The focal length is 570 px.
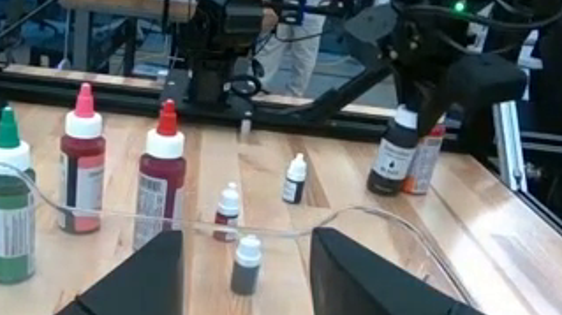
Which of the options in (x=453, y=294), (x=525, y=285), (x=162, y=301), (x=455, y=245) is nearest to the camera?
(x=162, y=301)

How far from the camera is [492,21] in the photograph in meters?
0.485

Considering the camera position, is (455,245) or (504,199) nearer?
(455,245)

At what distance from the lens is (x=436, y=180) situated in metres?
0.717

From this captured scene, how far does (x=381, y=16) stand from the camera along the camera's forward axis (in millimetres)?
556

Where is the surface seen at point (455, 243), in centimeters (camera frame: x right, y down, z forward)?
(16.0, 8.1, 56.1)

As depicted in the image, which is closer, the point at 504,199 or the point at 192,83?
the point at 504,199

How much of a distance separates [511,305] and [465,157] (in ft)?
1.240

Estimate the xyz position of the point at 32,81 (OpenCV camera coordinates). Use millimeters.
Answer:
(-341, -104, 744)

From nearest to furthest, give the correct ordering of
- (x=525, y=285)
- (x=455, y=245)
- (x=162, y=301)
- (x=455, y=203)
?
(x=162, y=301)
(x=525, y=285)
(x=455, y=245)
(x=455, y=203)

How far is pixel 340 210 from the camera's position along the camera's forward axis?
1.924 ft

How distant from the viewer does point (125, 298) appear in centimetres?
7.4

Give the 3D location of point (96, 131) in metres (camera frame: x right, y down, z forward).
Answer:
(-0.144, -0.021, 0.428)

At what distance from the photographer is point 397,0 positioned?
1.763 ft

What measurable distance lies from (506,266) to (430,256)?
0.226 feet

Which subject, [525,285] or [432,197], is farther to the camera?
[432,197]

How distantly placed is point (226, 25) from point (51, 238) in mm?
360

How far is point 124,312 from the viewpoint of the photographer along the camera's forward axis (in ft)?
0.230

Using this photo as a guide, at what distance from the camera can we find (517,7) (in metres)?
0.468

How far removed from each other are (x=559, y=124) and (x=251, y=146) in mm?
1937

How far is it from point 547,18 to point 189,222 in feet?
1.080

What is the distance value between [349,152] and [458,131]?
0.194 metres

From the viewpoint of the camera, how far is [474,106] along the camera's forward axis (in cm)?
49.6
